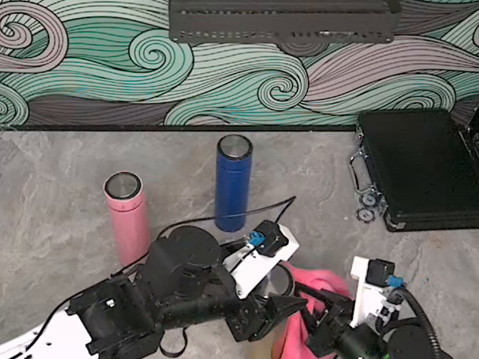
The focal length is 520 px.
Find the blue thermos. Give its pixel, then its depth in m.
(232, 151), 0.901 m
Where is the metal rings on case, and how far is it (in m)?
(362, 175), 1.146 m
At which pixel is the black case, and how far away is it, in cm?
(404, 150), 115.3 cm
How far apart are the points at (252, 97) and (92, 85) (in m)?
0.377
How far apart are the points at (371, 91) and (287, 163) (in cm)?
26.3
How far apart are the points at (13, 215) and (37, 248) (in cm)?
10.0
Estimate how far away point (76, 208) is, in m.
1.093
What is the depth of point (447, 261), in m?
1.012
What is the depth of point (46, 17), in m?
1.068
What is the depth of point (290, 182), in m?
1.142
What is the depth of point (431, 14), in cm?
106.5
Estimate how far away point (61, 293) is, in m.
0.969
